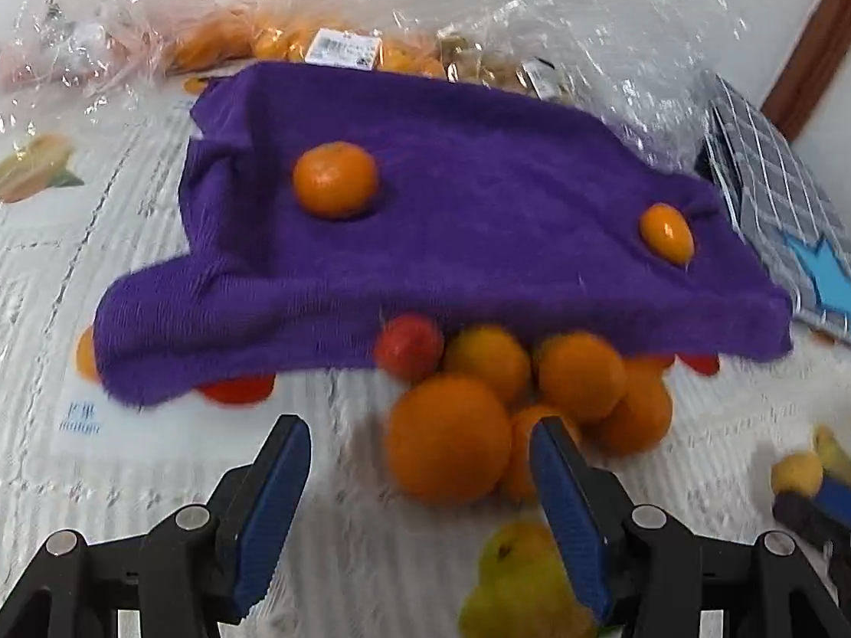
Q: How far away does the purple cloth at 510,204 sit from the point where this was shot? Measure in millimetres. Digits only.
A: 277
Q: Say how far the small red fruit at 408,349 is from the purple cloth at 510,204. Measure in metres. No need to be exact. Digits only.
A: 0.16
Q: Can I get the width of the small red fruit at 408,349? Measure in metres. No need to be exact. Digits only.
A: 0.02
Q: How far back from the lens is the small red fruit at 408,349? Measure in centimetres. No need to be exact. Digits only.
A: 15
